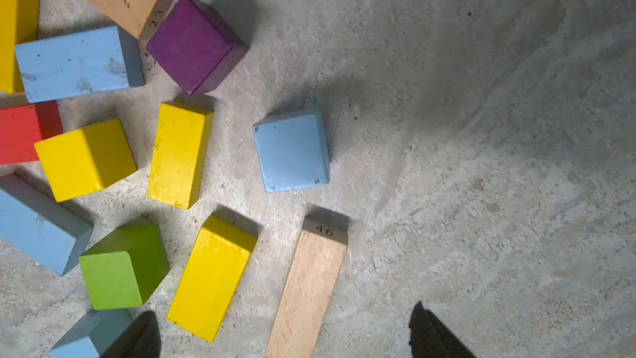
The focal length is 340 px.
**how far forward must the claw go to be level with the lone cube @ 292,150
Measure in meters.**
Roughly 0.068 meters

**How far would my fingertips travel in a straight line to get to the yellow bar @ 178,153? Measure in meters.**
Roughly 0.104 meters

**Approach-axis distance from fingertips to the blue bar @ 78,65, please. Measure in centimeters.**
Roughly 10.6 centimeters

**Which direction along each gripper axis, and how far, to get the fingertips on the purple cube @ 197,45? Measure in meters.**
Left by 0.036 meters, up by 0.056 meters, forward by 0.085 meters

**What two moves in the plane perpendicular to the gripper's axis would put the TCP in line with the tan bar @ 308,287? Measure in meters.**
Right by 0.015 meters, down by 0.057 meters

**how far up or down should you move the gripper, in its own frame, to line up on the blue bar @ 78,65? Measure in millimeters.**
Up by 42 millimeters

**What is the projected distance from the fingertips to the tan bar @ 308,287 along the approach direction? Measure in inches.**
Roughly 2.5 inches

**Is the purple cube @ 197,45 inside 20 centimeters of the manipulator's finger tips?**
Yes

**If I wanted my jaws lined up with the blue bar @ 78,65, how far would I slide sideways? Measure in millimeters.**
Left by 104 millimeters

